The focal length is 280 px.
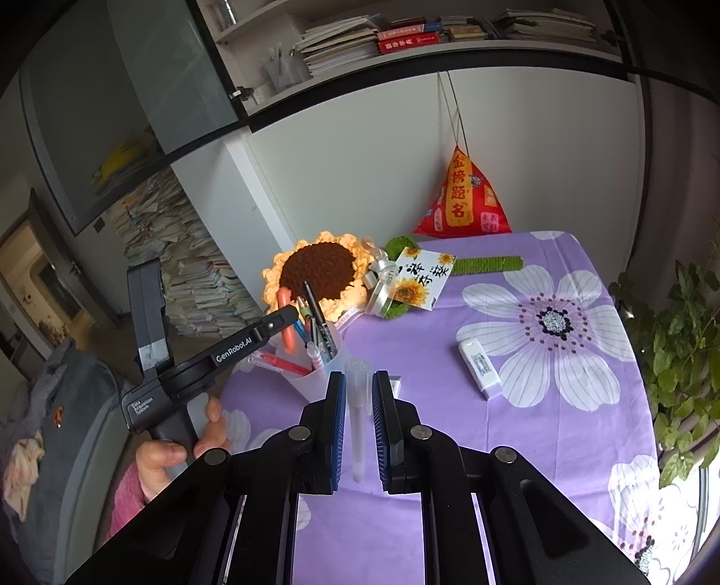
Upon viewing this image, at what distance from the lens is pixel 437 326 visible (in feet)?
1.176

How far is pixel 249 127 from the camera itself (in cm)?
59.0

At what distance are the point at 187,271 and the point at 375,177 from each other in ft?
3.156

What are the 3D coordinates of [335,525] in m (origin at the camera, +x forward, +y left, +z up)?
(0.214, 0.022, -0.218)

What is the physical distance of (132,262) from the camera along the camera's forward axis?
1149 mm

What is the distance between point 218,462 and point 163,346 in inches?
5.08

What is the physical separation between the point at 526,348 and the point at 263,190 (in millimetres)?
723

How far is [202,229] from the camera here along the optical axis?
875mm

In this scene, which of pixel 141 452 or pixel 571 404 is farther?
pixel 571 404

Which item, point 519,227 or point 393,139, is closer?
point 393,139

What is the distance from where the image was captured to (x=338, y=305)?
403 mm

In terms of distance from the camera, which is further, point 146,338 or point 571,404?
point 571,404

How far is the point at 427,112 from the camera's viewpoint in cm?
48.3

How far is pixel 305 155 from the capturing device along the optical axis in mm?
615

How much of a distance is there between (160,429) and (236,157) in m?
0.674

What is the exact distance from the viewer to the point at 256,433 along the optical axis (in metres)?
0.323

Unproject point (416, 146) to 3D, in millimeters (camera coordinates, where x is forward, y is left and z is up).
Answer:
(548, -135, 367)
